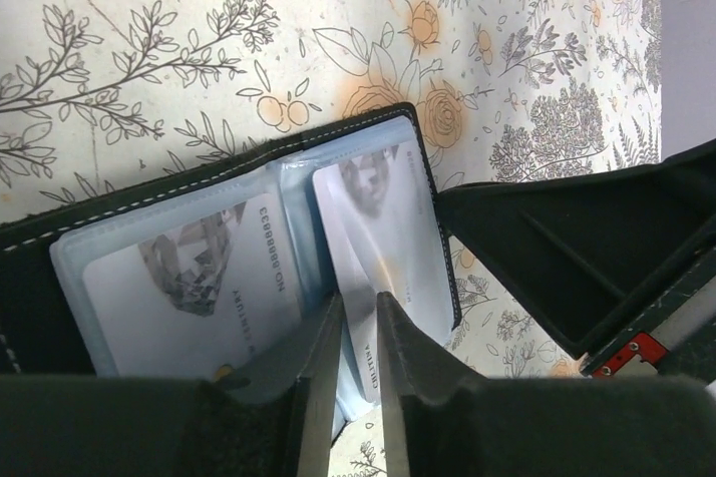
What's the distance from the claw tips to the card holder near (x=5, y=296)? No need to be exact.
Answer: 4 inches.
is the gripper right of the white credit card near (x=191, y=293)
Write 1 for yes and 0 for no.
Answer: 1
